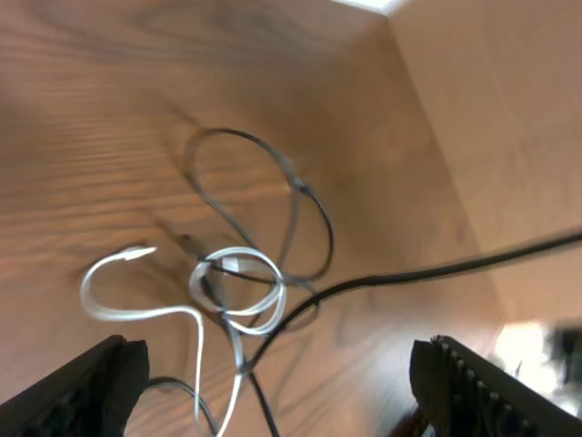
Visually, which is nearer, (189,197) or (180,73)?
(189,197)

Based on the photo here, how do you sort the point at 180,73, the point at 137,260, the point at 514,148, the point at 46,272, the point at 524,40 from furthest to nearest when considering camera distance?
the point at 514,148 → the point at 524,40 → the point at 180,73 → the point at 137,260 → the point at 46,272

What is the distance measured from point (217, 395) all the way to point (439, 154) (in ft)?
2.532

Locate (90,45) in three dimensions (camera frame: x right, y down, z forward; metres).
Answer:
(-0.208, -0.179, 0.401)

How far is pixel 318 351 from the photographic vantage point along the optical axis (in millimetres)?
501

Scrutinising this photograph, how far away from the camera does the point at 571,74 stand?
75.6 centimetres

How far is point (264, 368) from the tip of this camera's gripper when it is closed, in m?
0.370

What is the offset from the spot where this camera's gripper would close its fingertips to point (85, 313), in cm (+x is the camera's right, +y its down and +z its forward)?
(-17.2, 4.7, 23.5)

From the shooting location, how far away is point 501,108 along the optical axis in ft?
2.786

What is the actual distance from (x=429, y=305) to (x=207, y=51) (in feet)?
1.846

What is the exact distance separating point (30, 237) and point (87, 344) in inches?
3.96

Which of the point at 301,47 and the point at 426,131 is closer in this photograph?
the point at 301,47

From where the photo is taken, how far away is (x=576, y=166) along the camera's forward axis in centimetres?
79.3

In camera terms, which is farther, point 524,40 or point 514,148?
point 514,148

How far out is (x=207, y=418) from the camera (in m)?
0.379

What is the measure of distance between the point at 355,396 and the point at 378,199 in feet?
1.079

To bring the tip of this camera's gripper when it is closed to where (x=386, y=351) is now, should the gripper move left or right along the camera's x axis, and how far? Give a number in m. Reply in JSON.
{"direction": "right", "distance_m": 0.147}

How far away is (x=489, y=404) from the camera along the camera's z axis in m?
0.072

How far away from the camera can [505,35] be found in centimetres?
80.6

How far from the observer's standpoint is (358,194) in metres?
0.663

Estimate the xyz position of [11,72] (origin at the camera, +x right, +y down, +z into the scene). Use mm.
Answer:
(-249, -130, 341)

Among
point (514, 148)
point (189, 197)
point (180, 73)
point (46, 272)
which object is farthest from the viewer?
point (514, 148)

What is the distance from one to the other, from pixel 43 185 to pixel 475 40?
86.7 cm

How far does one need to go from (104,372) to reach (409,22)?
1.020 m

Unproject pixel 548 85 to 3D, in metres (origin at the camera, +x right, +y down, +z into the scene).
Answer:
(0.510, -0.263, 0.784)

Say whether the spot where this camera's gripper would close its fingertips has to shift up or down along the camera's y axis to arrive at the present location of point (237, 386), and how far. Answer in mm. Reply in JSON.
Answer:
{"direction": "down", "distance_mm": 142}

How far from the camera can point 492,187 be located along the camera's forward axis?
905 mm
